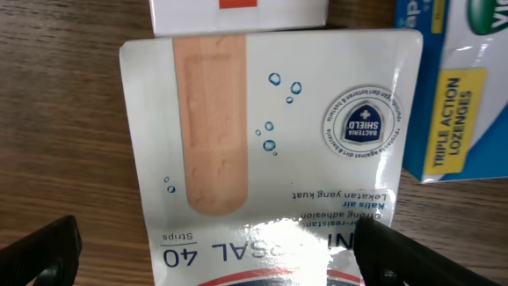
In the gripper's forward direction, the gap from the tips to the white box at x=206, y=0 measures 0.8 inches.
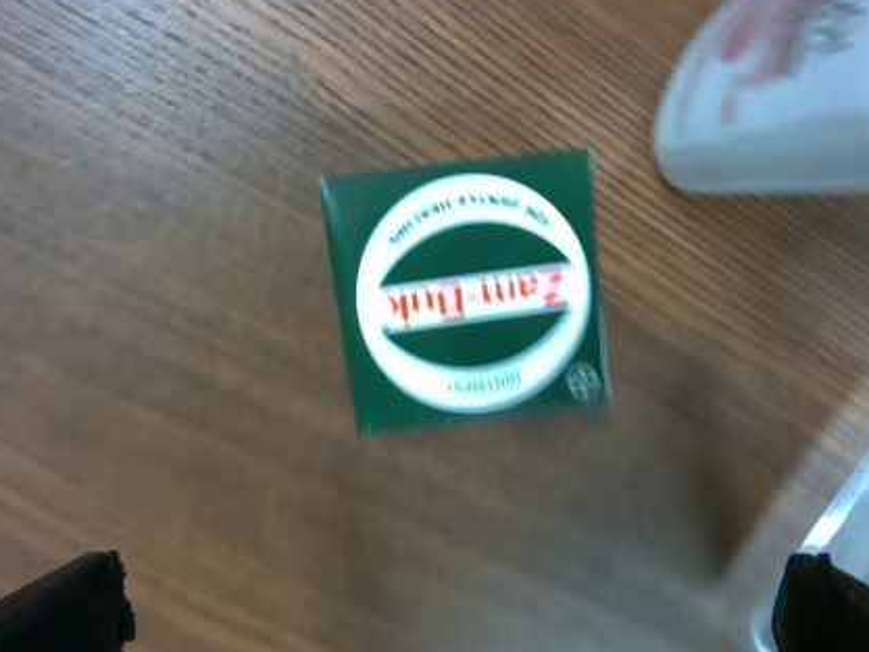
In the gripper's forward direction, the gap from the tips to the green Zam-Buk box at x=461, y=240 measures 3.3 inches.
